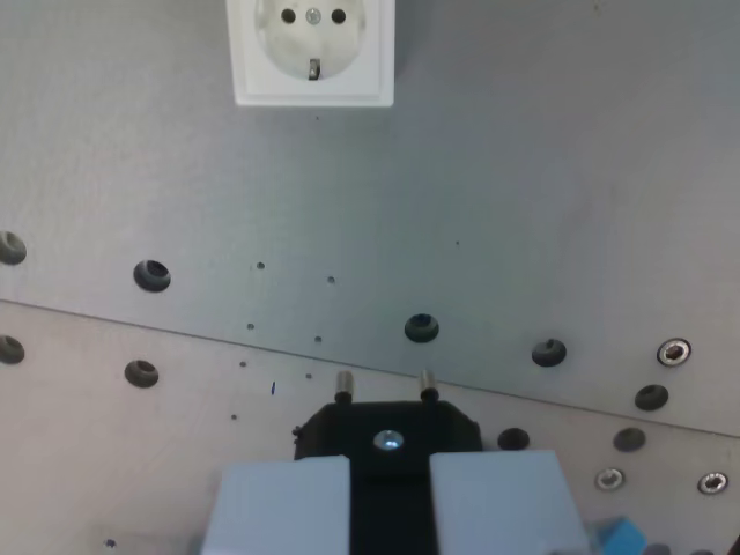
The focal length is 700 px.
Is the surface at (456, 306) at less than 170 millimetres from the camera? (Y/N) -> N.
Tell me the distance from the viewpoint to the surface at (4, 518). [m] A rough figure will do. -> 0.43 metres.
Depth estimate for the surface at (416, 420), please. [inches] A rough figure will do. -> 5 inches.
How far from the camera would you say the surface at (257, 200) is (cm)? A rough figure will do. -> 34 centimetres.
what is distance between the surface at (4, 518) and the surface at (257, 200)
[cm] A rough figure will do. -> 27 centimetres.
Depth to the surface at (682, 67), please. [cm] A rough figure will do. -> 31 centimetres.
